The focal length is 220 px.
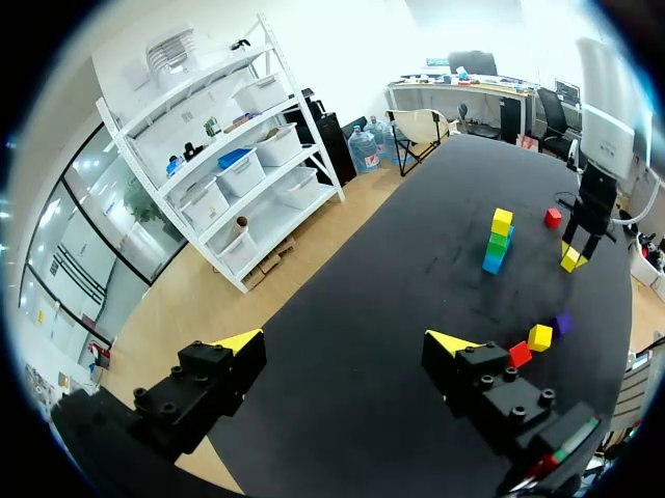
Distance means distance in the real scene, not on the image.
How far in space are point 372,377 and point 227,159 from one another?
1.490m

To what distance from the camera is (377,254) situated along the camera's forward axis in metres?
0.421

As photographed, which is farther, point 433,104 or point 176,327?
point 433,104

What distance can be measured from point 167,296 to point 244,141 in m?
1.843

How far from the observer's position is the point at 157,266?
7.761 ft

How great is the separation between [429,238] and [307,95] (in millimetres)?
1792

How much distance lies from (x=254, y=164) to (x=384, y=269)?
3.920 feet

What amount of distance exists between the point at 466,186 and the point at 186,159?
1528mm

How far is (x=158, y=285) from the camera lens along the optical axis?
2.054m

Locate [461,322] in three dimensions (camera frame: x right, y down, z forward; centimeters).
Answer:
(18.0, 10.3, 28.3)

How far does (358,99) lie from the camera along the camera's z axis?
205.5cm

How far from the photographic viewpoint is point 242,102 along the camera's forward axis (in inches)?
42.94

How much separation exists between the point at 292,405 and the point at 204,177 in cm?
155.0

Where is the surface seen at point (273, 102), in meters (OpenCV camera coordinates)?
(-0.437, -0.965, 1.099)

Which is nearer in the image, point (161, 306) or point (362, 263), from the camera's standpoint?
point (362, 263)

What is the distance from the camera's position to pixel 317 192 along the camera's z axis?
170.4 centimetres

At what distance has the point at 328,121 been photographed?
1.630 metres

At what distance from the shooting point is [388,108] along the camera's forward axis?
2.337 metres

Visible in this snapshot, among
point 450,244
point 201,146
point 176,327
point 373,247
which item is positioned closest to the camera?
point 450,244

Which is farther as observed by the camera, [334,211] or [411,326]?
[334,211]

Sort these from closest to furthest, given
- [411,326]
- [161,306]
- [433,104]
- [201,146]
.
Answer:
1. [411,326]
2. [201,146]
3. [161,306]
4. [433,104]

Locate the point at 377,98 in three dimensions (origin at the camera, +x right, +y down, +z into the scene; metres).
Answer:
(0.434, -1.925, 2.181)

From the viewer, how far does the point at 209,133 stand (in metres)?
1.048
